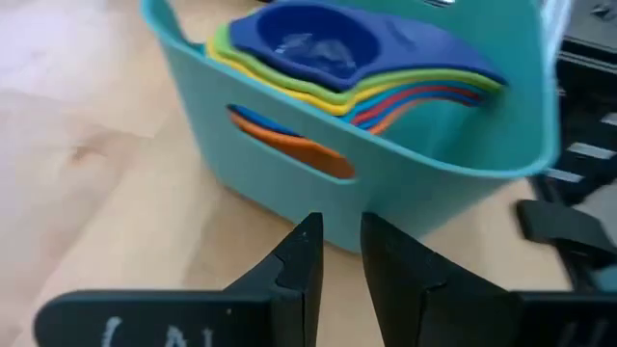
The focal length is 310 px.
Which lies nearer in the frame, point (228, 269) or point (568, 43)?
point (228, 269)

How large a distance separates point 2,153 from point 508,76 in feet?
0.757

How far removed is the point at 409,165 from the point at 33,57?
23.8 centimetres

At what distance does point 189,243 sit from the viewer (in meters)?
0.133

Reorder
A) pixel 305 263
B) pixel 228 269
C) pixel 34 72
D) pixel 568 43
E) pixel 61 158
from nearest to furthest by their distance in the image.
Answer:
pixel 305 263
pixel 228 269
pixel 61 158
pixel 34 72
pixel 568 43

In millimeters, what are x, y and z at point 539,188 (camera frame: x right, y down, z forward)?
(142, 8, 193)

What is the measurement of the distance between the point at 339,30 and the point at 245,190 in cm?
8.1

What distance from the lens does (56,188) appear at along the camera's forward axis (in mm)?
139

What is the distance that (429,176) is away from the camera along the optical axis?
3.12 inches

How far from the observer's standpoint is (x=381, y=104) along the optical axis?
0.120 meters

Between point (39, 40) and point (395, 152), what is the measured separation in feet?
0.820

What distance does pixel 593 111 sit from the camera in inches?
12.31

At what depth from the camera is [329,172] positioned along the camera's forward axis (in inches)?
4.04

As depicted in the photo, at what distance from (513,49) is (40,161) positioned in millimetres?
222

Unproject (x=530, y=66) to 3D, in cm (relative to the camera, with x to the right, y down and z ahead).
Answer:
(8.4, -4.2, 11.8)

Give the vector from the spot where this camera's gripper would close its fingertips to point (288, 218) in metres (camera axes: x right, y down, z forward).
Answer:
(-0.020, 0.000, 0.032)

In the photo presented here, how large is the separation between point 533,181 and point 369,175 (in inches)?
6.49

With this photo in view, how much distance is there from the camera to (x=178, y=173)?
0.509 feet

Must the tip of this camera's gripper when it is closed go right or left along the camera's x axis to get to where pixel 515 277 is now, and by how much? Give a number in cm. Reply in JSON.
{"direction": "right", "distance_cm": 8.9}

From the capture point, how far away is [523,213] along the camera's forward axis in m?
0.174

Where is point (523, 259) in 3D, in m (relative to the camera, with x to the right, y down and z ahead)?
(0.107, 0.042, 0.157)

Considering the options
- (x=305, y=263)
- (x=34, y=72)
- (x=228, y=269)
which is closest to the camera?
(x=305, y=263)

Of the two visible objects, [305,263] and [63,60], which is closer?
[305,263]

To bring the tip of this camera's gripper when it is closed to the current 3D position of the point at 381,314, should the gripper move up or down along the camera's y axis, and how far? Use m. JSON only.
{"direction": "down", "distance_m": 0.018}

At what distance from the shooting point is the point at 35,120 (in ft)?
0.528

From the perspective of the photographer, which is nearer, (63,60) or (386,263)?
(386,263)

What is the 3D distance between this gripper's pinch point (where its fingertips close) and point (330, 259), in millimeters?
35
